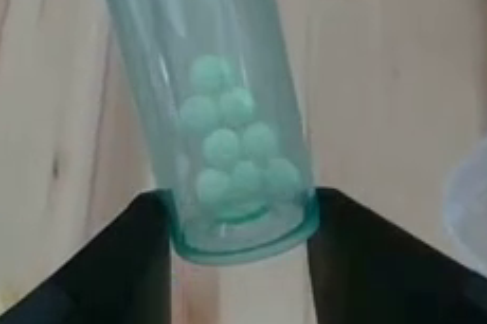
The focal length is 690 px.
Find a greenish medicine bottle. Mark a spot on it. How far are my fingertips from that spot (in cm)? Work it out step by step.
Where the fingertips would meet: pixel (237, 222), depth ~ 11.0 cm
Greenish medicine bottle: pixel (193, 32), depth ~ 9.2 cm
Ahead = object depth - fingertip depth = 9.2 - 11.0 = -1.8 cm
Right of the fingertips ~ -0.7 cm
Down from the fingertips ~ -2.8 cm
Straight-line distance = sqrt(ahead**2 + right**2 + down**2) = sqrt((-1.8)**2 + (-0.7)**2 + (-2.8)**2) = 3.4 cm
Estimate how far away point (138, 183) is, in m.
0.396
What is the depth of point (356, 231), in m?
0.087
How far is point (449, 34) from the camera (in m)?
0.383
